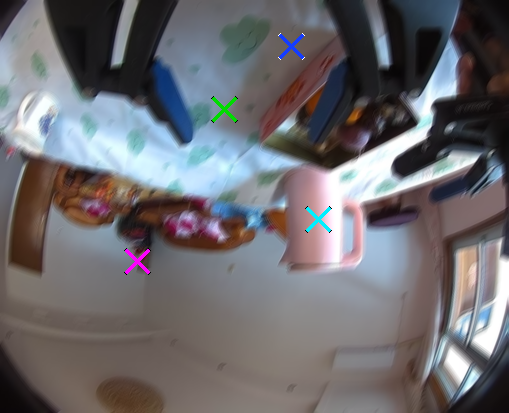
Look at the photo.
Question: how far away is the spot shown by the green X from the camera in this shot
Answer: 27.2 centimetres

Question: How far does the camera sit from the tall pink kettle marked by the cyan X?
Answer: 38.5 centimetres

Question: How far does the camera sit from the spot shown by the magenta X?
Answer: 383.8 centimetres

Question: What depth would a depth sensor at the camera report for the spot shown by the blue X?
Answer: 16.4 centimetres

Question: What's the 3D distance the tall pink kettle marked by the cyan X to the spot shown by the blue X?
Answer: 32.0 centimetres

